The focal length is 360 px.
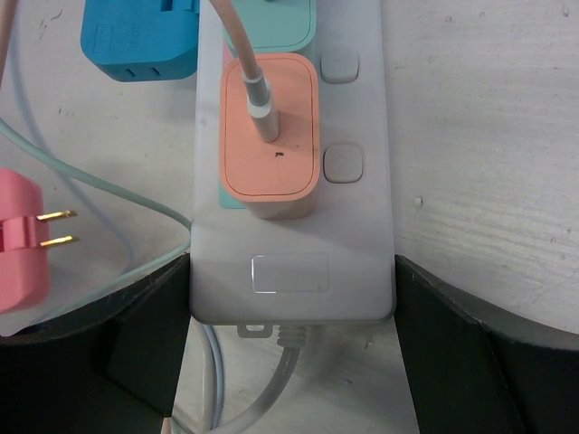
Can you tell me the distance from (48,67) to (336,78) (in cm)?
28.4

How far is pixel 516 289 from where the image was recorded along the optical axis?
0.137 meters

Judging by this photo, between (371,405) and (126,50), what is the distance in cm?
19.3

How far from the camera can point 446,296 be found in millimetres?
99

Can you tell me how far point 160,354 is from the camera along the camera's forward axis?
0.109m

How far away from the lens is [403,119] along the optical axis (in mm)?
164

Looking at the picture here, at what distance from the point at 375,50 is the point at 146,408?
0.148 meters

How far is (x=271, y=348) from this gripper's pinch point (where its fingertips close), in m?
0.054

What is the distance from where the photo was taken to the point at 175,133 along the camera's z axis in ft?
0.736

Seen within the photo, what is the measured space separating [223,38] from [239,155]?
7.5 centimetres

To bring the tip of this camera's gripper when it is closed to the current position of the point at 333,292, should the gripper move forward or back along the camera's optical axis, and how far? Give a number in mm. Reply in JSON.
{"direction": "back", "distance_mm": 19}

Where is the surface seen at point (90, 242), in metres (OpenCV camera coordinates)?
(-0.144, 0.014, 0.245)

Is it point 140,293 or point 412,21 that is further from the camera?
point 412,21

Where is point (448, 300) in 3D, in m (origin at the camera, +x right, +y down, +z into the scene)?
(0.041, 0.021, 0.095)

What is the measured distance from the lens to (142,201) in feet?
0.751

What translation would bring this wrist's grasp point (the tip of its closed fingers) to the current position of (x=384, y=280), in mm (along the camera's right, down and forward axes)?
(33, 3, -20)

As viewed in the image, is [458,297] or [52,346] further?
[458,297]

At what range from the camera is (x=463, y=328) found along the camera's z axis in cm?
8.4

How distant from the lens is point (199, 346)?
7.72 inches

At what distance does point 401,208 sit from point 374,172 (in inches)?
1.36

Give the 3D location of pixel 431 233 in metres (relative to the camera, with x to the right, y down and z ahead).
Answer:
(0.058, 0.005, 0.153)

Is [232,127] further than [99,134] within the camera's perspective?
No

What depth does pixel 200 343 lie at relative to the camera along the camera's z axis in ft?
0.644

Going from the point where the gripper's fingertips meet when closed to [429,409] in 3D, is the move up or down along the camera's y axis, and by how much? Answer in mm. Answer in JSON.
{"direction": "down", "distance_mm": 38}

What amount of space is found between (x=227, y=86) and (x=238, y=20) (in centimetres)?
2.6

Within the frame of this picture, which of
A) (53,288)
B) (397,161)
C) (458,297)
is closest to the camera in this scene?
(458,297)

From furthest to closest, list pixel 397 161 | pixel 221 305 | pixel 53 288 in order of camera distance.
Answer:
pixel 53 288
pixel 397 161
pixel 221 305
